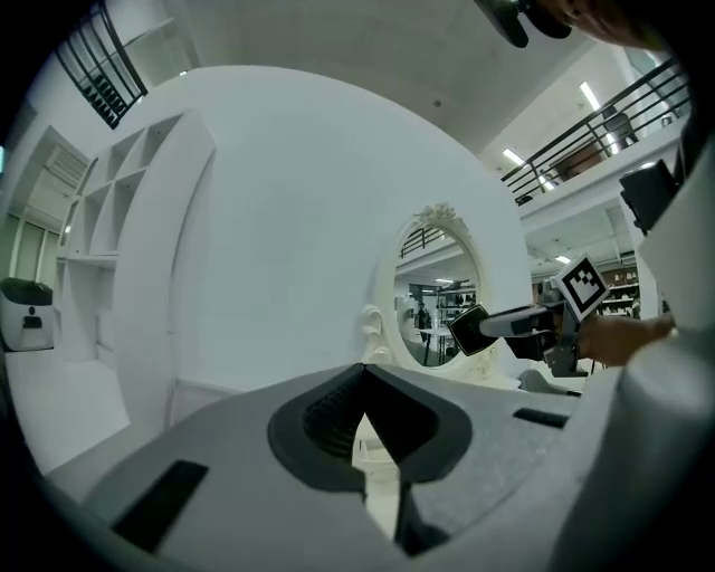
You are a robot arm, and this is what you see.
direct distance point (459,200)–the compact at pixel (468,330):
81.2 cm
the compact at pixel (468,330) depth:
23.2 cm
point (398,314) ↔ point (450,374) distance:
33.0 cm
depth to point (459,200):
75.8 cm
point (494,251) rearward offset from point (276,275):
22.5 cm
estimated depth of point (398,314):
56.7 cm
distance between point (276,275) and point (435,259):
60.7 cm
point (487,303) range from camera:
65.4 cm
